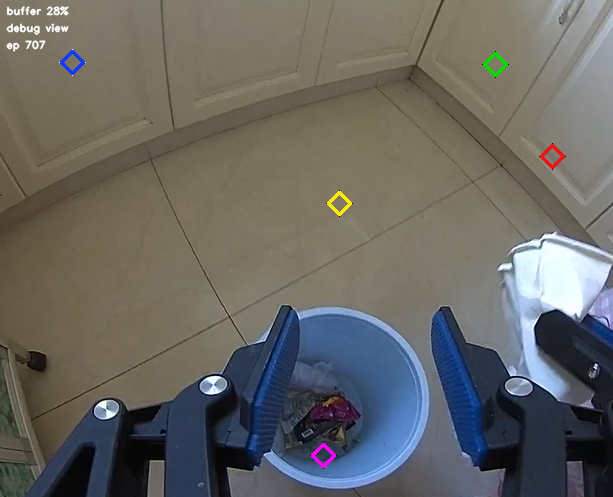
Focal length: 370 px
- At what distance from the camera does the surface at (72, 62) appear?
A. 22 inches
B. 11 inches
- A
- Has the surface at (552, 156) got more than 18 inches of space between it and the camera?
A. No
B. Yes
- B
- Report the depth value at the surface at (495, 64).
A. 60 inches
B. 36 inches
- B
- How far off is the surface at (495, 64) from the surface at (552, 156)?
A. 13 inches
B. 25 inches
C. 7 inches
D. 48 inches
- A
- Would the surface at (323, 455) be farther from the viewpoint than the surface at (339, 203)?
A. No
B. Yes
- A
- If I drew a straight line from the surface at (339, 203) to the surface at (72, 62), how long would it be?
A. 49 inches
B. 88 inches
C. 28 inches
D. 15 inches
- C
